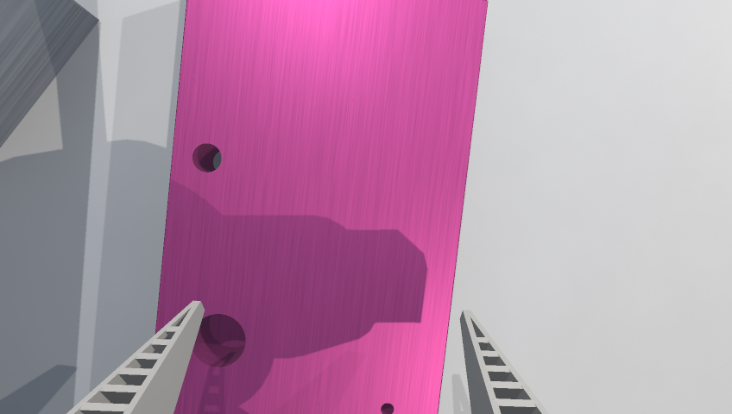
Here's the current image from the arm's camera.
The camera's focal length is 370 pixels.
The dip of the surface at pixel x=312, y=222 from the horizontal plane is 0 deg.
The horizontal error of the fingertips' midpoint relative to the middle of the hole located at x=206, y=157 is 7.1 centimeters.
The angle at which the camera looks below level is 87 deg.
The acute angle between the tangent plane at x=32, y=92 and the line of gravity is 0 deg.
